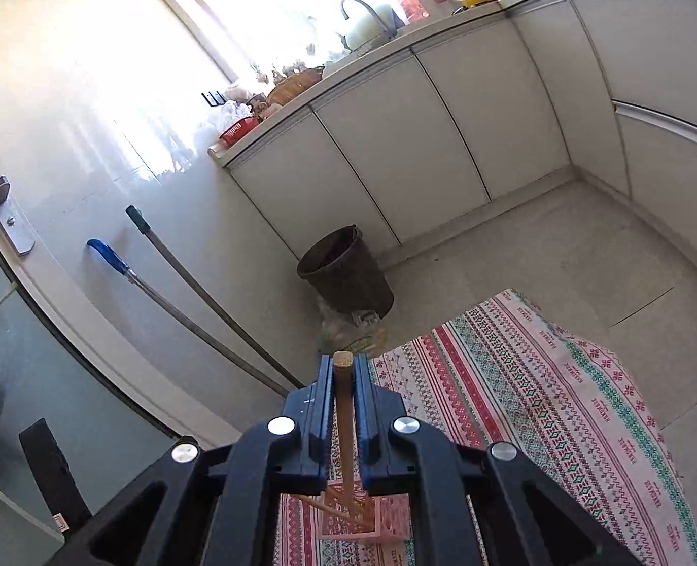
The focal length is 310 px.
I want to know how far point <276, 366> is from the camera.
782 millimeters
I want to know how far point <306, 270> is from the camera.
1100 millimeters
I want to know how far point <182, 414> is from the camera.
439 millimeters
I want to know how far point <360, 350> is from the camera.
1030 millimeters
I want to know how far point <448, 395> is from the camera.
427 millimeters
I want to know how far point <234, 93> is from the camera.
1293 millimeters
